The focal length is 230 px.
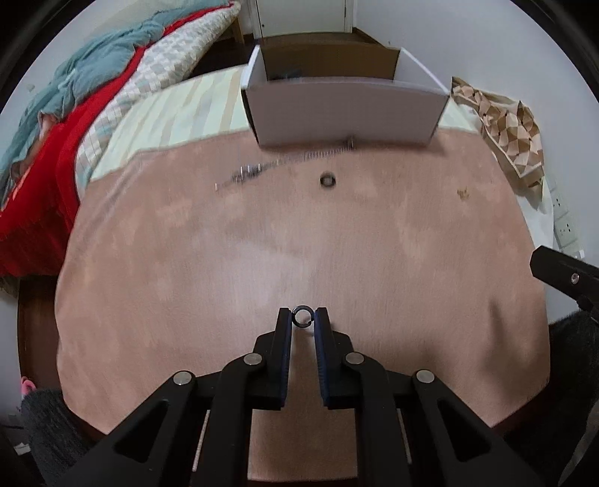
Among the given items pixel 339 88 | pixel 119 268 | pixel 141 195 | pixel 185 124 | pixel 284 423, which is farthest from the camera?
pixel 185 124

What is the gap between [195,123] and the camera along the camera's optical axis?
0.234m

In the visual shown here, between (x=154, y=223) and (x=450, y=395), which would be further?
(x=154, y=223)

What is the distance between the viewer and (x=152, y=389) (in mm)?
131

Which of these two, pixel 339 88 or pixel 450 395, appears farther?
pixel 339 88

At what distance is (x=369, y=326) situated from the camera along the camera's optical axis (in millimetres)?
146

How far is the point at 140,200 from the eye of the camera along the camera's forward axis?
19.5cm

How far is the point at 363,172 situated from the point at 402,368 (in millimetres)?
163

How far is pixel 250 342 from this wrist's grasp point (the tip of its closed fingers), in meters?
0.045

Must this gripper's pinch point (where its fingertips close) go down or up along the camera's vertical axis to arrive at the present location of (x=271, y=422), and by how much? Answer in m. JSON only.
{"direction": "down", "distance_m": 0.080}

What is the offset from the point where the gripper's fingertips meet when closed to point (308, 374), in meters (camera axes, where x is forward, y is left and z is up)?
(0.006, -0.005, -0.045)

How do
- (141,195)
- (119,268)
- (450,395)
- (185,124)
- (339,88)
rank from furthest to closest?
(185,124) > (141,195) > (119,268) > (339,88) > (450,395)

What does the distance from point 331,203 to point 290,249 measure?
0.165ft

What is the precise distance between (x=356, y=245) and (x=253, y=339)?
0.100m

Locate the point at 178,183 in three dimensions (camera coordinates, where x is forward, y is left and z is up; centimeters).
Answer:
(19.9, 12.3, 7.0)

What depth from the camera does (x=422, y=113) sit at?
0.539 feet

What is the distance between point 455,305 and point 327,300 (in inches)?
4.02

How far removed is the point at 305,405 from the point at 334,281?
0.089m

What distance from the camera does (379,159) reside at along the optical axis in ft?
0.647

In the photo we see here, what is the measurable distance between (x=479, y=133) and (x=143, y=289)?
43.9cm

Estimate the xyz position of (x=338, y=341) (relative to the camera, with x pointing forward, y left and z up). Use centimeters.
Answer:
(9.2, -1.6, -3.7)

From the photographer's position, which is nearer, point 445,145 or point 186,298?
point 186,298

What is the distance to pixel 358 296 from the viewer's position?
6.05 inches

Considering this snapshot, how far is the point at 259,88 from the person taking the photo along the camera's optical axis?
0.144 metres

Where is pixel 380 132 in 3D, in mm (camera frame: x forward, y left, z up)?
(194, -78, 120)

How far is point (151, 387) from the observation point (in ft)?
0.433

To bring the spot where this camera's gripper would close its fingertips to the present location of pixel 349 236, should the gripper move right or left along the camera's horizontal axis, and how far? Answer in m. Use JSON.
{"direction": "right", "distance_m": 0.036}
